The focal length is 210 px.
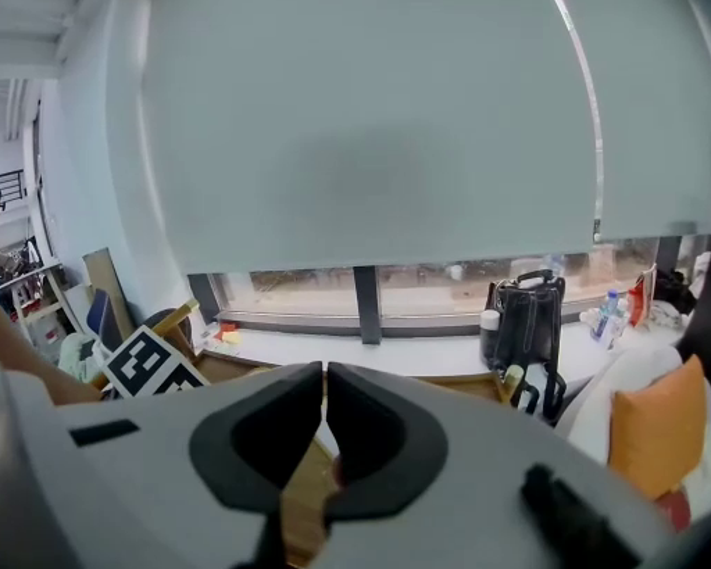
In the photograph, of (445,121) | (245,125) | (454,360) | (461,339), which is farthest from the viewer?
(461,339)

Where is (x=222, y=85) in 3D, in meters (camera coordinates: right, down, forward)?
(-0.444, -0.693, 0.447)

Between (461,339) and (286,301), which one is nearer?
(461,339)

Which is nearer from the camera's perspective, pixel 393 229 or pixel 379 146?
pixel 379 146

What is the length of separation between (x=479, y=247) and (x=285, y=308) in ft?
3.037

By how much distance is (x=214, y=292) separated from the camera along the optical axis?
3.543 feet

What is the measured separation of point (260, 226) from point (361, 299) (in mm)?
453

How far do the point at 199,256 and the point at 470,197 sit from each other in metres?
1.054

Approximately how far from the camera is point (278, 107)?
1.580 feet

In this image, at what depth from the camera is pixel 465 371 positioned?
696 mm

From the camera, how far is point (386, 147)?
50.9cm

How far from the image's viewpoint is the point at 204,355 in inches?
17.46

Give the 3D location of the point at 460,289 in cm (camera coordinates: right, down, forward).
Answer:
(50.9, 3.0, 98.9)

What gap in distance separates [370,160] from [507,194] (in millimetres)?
411

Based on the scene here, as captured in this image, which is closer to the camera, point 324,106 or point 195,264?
point 324,106

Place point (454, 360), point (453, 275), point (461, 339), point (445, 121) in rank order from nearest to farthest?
point (445, 121), point (454, 360), point (461, 339), point (453, 275)

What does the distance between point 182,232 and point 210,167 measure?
13.86 inches

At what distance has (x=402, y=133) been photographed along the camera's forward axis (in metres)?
0.488

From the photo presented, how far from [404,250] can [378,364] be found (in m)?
0.434

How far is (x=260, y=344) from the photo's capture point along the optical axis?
3.015 ft

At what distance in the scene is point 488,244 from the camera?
1.926 ft

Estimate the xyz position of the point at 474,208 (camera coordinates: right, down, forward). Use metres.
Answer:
(0.346, -0.208, 0.549)

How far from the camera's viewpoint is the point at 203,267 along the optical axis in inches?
31.21
